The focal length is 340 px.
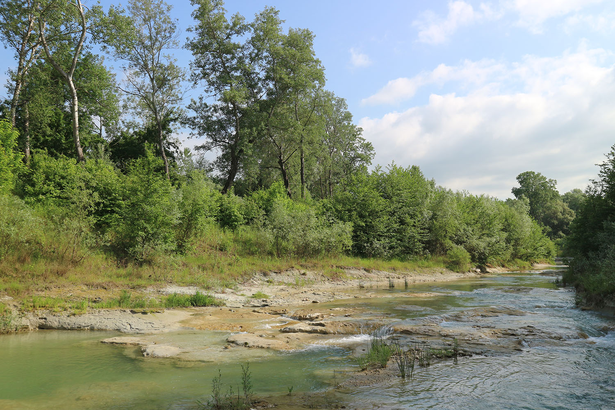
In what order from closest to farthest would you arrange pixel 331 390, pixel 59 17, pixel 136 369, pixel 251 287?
pixel 331 390, pixel 136 369, pixel 251 287, pixel 59 17

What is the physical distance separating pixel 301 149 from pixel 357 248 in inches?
596

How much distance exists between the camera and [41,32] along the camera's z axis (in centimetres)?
2434

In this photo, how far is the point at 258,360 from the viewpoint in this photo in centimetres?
937

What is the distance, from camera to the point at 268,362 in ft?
30.2

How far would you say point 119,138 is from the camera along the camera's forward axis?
130 feet

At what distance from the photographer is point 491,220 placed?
4747 centimetres

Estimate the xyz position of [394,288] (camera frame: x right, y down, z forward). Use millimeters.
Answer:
(6529, 6282, 25969)

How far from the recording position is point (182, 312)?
1536cm

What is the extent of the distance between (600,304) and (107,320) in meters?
21.4

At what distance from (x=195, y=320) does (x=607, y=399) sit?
1280 cm

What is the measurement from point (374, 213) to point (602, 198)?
60.5ft

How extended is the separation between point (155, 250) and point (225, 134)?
21305mm

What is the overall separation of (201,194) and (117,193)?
5.10 m

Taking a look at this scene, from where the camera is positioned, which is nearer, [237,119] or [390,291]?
[390,291]

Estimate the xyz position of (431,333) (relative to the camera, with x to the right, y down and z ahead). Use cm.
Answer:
(423, 440, 1177)

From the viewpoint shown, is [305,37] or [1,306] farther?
[305,37]

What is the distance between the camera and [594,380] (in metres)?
7.75

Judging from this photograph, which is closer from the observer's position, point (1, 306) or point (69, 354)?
point (69, 354)

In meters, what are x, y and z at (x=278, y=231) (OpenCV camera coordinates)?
(-2.28, 2.12, 27.22)

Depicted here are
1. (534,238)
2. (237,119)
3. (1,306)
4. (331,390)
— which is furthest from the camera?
(534,238)

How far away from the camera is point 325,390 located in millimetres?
7285

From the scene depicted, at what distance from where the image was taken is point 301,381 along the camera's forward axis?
7918 mm
